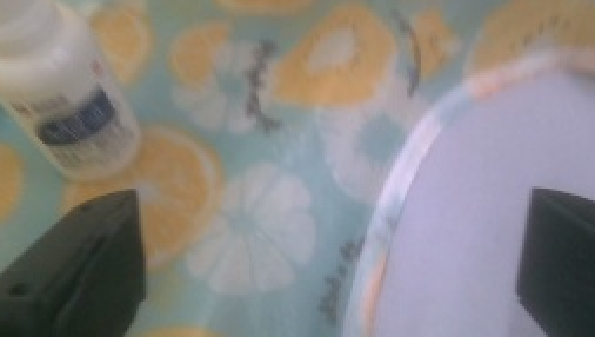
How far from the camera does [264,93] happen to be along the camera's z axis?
0.18 meters

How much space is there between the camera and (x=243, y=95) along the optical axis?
0.600 ft

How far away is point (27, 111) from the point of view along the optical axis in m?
0.13

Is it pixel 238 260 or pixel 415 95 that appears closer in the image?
pixel 238 260

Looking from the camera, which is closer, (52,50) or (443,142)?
(52,50)

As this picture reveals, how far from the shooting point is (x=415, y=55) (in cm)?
17.6

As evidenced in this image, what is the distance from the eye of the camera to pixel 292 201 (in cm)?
14.8

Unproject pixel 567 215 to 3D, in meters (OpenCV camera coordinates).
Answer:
(0.044, 0.008, 0.085)

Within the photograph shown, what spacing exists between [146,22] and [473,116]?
12.8 cm

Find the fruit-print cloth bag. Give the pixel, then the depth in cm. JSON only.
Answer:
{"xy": [278, 55], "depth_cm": 19.2}

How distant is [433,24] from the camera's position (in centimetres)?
18.1

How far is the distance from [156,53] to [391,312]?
0.13m

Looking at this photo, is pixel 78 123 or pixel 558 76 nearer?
pixel 78 123

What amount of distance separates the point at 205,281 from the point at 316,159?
0.05m

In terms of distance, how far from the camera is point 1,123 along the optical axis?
0.18 m

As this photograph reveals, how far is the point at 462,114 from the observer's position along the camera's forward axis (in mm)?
174

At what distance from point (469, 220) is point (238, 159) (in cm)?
7.4

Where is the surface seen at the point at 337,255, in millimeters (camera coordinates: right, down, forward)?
(11, 25, 144)
